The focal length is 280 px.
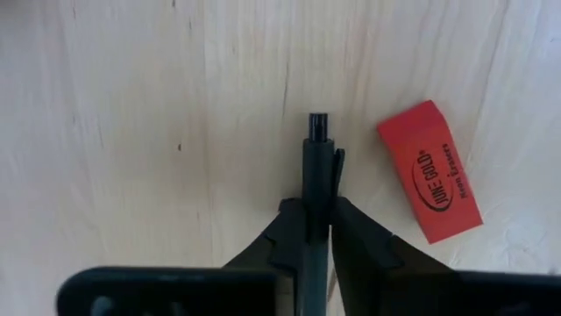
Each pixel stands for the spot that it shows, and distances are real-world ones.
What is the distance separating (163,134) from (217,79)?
25 millimetres

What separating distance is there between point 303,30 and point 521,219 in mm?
96

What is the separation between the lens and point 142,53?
0.269ft

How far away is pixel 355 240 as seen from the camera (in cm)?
7.0

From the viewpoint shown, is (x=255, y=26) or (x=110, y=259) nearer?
(x=255, y=26)

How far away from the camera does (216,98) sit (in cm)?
8.6

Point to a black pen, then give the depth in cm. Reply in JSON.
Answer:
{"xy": [316, 167], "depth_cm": 8.7}

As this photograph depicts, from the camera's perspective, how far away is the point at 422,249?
10.1 cm

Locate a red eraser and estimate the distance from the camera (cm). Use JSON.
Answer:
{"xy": [429, 179], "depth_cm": 8.7}

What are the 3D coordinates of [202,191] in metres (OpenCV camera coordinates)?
(-0.027, 0.010, 0.095)

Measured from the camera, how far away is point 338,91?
0.084m

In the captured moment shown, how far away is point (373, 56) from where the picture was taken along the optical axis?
3.19 inches

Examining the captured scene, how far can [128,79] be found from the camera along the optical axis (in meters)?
0.084

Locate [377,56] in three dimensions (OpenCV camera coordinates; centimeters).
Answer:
(2.7, -3.0, 8.1)

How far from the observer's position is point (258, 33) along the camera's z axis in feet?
0.262

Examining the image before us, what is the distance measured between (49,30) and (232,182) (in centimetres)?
6.8

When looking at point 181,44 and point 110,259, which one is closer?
point 181,44

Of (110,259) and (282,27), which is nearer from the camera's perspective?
(282,27)

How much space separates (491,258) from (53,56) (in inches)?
6.24
